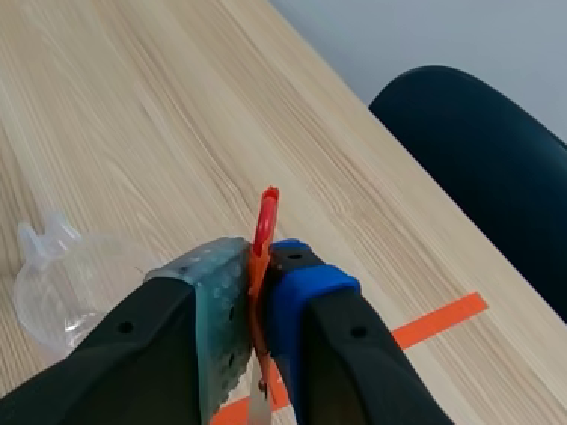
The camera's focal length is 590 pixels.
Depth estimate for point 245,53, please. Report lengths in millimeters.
Around 748 mm.
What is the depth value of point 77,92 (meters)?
Around 0.639 m.
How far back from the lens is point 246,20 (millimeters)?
Around 801 mm.
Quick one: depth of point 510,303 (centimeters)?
Around 54.9 cm.
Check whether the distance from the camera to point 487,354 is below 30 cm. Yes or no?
No.
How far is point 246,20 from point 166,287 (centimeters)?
Around 74.8 cm.
